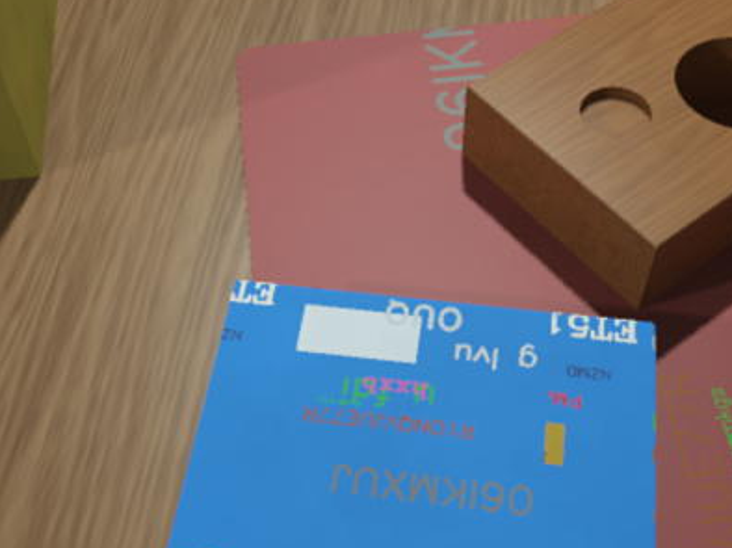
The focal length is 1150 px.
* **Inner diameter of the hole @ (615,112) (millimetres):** 24
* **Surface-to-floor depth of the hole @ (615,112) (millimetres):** 4
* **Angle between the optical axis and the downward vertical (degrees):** 37
